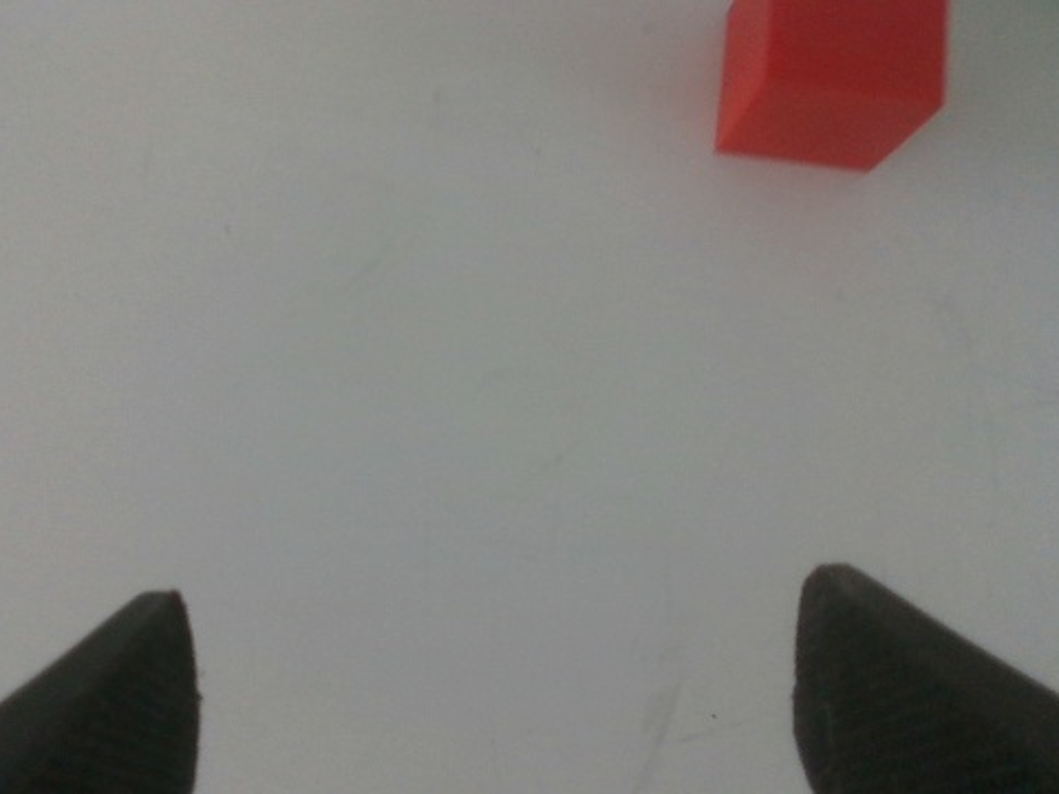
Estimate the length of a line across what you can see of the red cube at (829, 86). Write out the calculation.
True size ≈ 6.4 cm
Opposite edges: (722, 86), (945, 86)
Size in pixels = 945 - 722 = 223 px
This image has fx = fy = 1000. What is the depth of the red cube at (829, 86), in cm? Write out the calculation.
Depth = focal length · true size / size in pixels = 1000 · 6.4 / 223 = 28.7 cm
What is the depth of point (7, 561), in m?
0.296
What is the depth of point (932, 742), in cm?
9.0
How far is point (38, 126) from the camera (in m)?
0.315
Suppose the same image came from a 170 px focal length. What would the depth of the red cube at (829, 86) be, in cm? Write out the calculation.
Depth = focal length · true size / size in pixels = 170 · 6.4 / 223 = 4.9 cm
